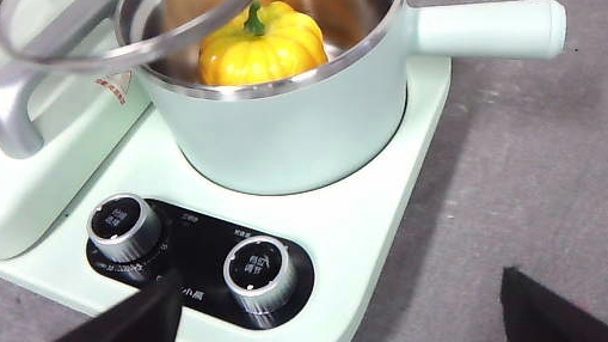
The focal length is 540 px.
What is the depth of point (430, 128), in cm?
33.2
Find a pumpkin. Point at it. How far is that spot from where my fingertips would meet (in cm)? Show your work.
Where the fingertips would meet: at (343, 287), depth ≈ 12.3 cm
Pumpkin: at (260, 44), depth ≈ 30.9 cm
Forward = object depth - fingertip depth = 30.9 - 12.3 = 18.6 cm
Right of the fingertips ≈ -4.6 cm
Down from the fingertips ≈ -9.5 cm
Distance = sqrt(forward^2 + right^2 + down^2) = sqrt(18.6^2 + (-4.6)^2 + (-9.5)^2) = 21.4 cm
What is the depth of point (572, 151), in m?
0.369
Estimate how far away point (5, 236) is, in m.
0.292
